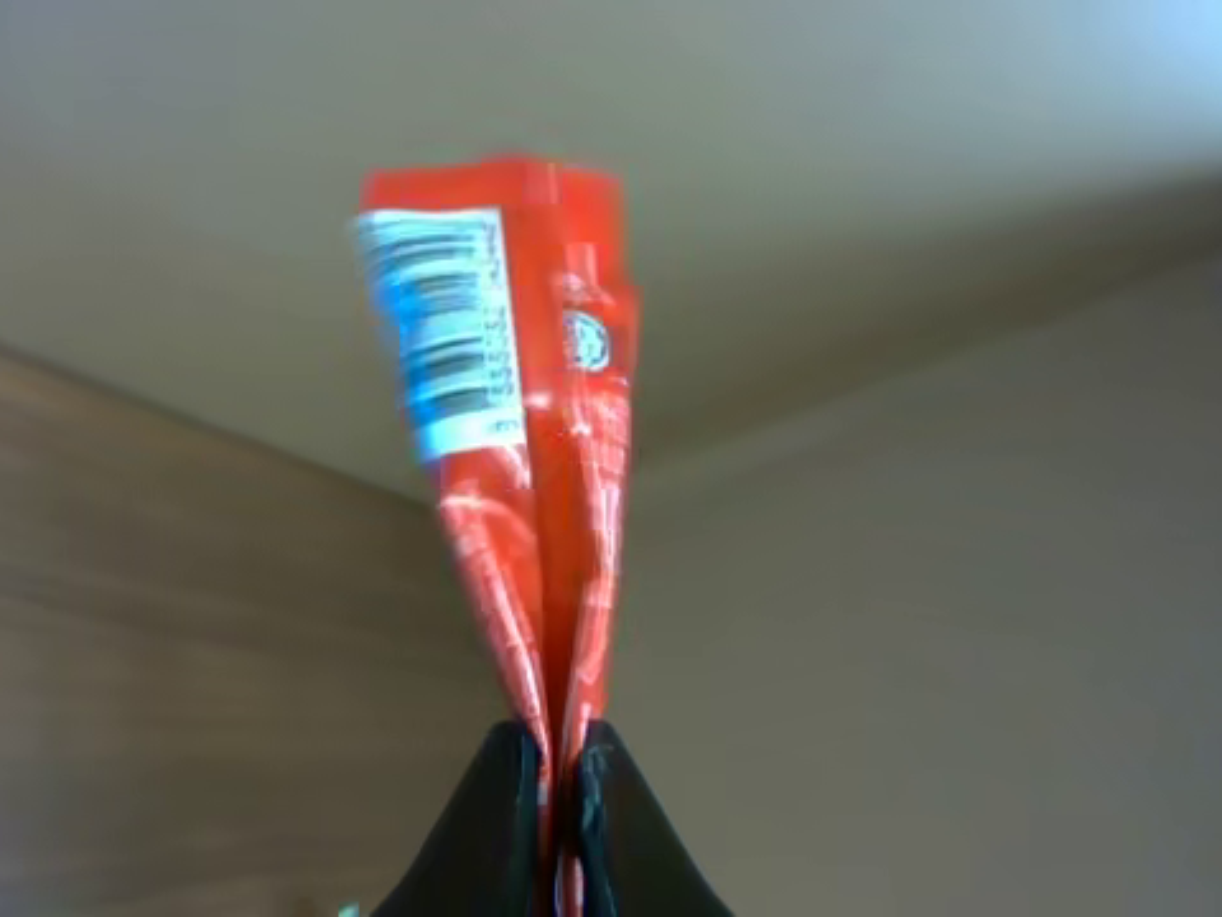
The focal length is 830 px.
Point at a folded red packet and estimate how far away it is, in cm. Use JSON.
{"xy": [515, 434], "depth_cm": 9.3}
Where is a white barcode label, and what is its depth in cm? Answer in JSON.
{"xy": [441, 334], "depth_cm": 9.5}
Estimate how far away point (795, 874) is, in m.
0.576
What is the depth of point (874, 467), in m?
0.616
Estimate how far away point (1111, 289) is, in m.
0.566
